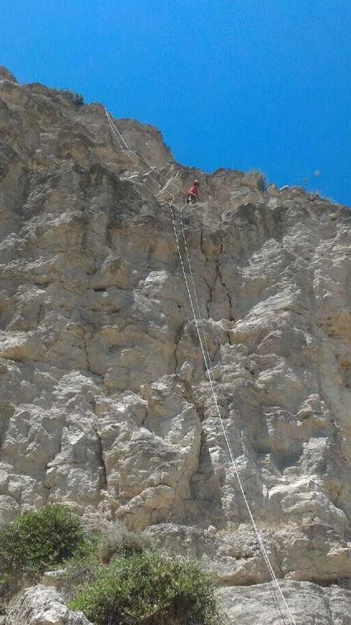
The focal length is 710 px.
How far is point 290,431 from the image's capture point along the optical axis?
1106cm

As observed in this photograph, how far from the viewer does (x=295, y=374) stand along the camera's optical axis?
38.8 feet

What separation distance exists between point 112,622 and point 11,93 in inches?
664

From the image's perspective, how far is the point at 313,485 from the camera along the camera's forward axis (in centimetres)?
1001

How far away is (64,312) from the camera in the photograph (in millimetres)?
12381

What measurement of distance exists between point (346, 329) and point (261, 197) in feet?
23.7

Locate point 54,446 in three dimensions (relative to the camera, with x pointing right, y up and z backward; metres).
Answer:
(-1.80, -1.99, -10.48)

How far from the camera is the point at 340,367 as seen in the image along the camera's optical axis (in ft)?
42.2

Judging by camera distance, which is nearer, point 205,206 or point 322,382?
point 322,382

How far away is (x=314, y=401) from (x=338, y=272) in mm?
3765

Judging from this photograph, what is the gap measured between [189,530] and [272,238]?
7358 mm

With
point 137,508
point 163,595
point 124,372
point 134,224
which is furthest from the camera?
point 134,224

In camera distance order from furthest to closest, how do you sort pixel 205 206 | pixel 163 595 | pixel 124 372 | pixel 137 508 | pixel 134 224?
pixel 205 206 > pixel 134 224 > pixel 124 372 > pixel 137 508 > pixel 163 595

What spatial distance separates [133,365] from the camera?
11922mm

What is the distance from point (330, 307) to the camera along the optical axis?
1363 centimetres

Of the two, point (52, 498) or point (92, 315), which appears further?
point (92, 315)

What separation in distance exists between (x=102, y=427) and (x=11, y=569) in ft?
9.27

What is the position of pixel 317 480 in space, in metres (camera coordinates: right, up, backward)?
(2.06, -2.44, -10.13)

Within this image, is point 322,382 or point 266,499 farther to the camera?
point 322,382

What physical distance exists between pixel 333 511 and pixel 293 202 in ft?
27.3

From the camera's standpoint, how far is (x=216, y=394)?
11.5 m

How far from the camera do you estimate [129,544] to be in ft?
28.3

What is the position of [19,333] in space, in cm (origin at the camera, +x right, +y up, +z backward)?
(-258, -35, -1182)
